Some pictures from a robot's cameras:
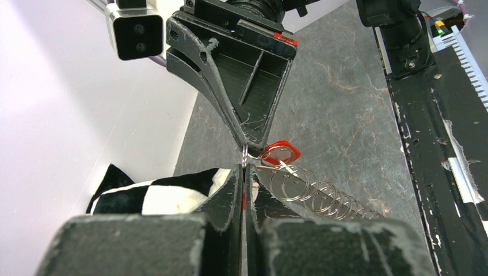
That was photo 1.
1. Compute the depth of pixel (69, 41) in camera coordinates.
The camera is 760 mm from pixel (69, 41).
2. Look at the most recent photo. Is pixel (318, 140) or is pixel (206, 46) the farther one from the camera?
My answer is pixel (318, 140).
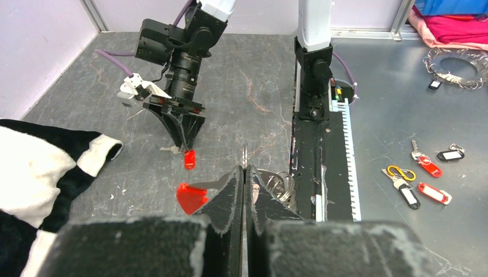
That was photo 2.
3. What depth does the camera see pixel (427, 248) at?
Pixel (427, 248) sits about 405 mm away.
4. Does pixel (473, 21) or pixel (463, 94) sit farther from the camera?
Probably pixel (473, 21).
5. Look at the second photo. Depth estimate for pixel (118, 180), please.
520 mm.
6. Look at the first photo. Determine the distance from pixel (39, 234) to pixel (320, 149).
About 685 mm.
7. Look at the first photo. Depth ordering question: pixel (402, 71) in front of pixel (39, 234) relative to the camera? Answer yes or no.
yes
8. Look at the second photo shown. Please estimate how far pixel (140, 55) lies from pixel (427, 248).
587 mm or so.
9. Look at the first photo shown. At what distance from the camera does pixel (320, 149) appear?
It's about 527 mm away.
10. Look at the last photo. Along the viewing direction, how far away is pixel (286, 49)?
Around 759 mm.
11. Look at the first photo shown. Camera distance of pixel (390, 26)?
About 469 mm from the camera.
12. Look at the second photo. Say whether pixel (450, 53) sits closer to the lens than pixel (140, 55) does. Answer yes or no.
no
